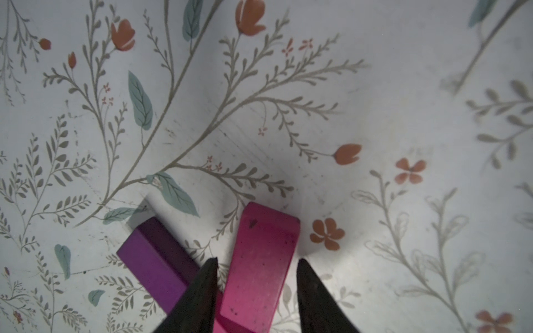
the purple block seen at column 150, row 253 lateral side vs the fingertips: left
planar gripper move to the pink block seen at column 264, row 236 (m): 0.00 to the right, 0.02 up
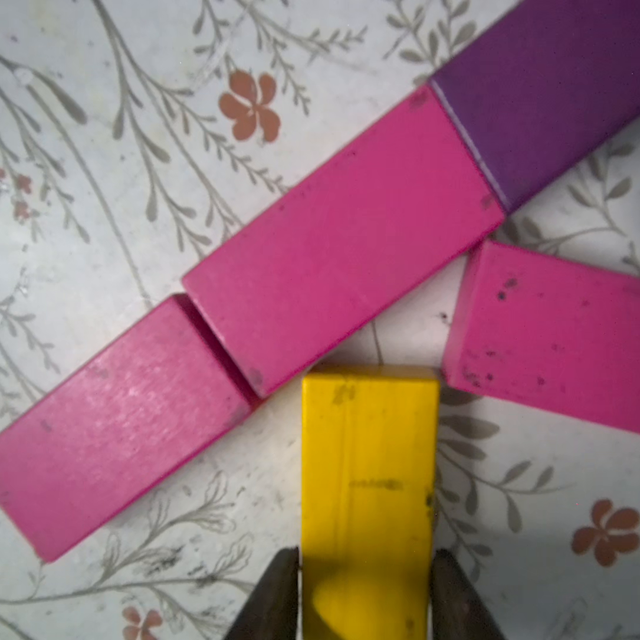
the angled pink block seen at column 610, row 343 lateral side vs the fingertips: right
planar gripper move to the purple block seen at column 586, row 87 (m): 0.04 to the right, 0.10 up
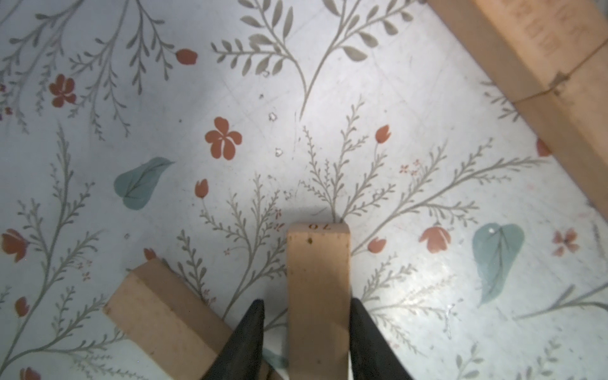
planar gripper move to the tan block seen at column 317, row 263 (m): 0.01 to the right, 0.03 up
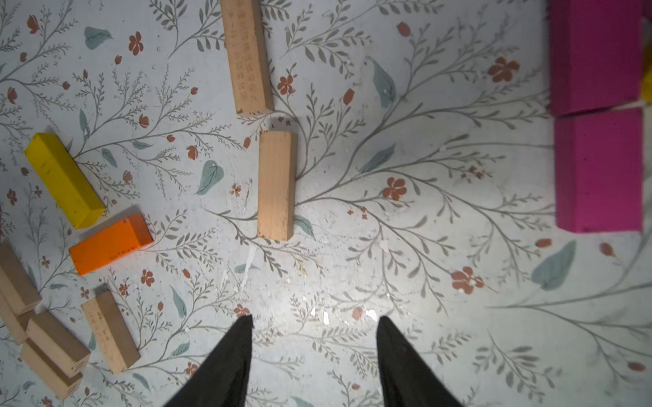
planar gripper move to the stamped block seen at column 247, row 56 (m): 0.05 to the left, 0.10 up
